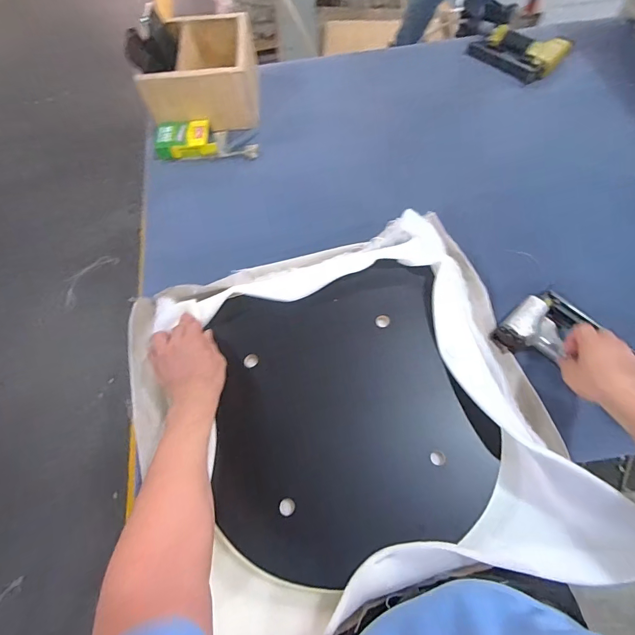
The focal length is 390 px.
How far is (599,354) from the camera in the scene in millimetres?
522

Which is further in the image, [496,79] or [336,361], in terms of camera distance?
[496,79]

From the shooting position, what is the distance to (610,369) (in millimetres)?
503

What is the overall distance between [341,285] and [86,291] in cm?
144.2

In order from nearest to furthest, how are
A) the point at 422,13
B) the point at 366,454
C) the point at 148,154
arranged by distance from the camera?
the point at 366,454, the point at 148,154, the point at 422,13

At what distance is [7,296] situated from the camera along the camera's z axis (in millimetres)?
1875

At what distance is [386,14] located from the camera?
1999 millimetres

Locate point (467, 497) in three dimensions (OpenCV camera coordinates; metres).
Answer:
(0.201, 0.243, 0.513)

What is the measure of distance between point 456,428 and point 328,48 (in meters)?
1.787

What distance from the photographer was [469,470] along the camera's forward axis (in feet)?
1.727

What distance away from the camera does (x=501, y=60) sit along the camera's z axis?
937 millimetres

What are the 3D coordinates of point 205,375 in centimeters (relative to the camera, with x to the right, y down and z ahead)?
(-15.4, 8.2, 53.2)

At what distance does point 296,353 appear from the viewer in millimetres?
625

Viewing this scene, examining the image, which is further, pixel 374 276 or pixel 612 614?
pixel 612 614

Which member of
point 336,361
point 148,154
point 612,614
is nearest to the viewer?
point 336,361

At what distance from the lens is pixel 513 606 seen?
0.342 meters

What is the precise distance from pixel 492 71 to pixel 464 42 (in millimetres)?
118

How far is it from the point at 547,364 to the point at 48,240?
91.87 inches

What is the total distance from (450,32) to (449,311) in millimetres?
1755

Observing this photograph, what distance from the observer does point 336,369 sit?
0.616 meters

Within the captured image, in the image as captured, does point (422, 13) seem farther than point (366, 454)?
Yes

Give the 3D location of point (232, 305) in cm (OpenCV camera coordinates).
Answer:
(-13.8, -1.7, 63.5)

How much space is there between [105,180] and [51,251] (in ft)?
1.644
